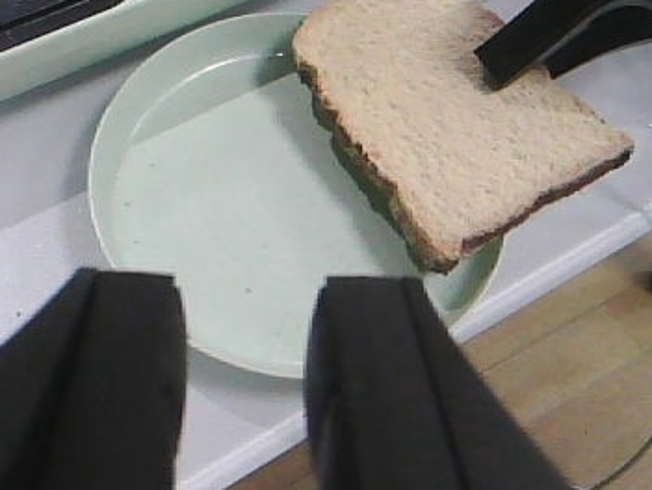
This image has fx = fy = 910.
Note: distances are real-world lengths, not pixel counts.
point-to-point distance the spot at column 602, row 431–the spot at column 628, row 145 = 0.92 m
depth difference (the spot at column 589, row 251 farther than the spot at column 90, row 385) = 0.34 m
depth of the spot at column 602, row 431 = 1.25 m
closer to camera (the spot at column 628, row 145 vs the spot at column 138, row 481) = The spot at column 138, row 481
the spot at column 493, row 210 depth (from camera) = 0.38 m
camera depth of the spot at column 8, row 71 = 0.37 m
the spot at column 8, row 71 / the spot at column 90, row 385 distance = 0.31 m
